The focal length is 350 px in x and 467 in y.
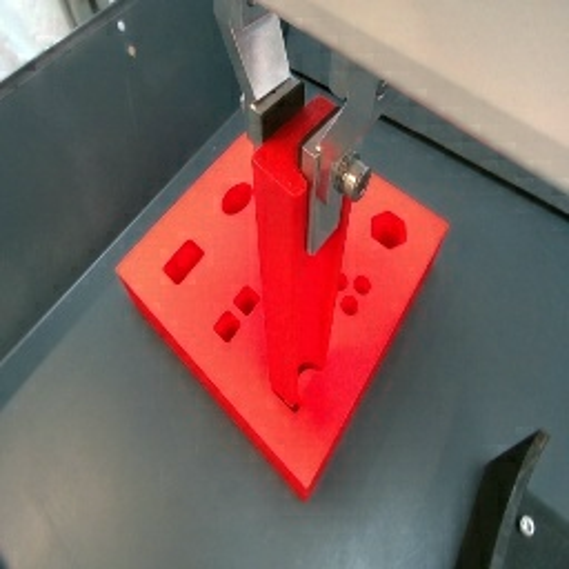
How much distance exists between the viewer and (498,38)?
0.06 m

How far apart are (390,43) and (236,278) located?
0.25 meters

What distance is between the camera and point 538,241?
0.38m

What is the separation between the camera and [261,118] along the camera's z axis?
0.12m

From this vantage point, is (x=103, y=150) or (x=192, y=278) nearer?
(x=192, y=278)

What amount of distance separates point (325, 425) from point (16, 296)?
0.31 meters

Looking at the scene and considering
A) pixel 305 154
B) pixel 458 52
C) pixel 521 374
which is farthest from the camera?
pixel 521 374

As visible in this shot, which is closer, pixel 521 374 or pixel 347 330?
pixel 347 330

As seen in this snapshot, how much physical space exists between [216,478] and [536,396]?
11.29 inches

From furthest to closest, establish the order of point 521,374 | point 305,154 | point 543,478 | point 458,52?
1. point 521,374
2. point 543,478
3. point 305,154
4. point 458,52

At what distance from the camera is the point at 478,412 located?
303 millimetres

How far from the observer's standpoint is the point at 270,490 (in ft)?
0.93

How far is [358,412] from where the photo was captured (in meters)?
0.31

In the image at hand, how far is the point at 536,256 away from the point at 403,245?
16.9 centimetres

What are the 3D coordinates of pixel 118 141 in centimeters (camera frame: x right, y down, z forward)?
(-17.5, -11.8, 37.9)

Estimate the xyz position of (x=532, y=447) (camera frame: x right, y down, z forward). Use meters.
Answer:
(0.166, 0.080, 0.224)

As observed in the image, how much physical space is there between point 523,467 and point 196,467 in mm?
241

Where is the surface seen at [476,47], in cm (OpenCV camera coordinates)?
(3.6, -3.3, 6.3)

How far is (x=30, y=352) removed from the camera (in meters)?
0.35

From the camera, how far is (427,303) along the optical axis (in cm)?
35.1

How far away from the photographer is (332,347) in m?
0.28

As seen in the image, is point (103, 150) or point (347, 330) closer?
point (347, 330)

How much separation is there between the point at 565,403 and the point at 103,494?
403 mm
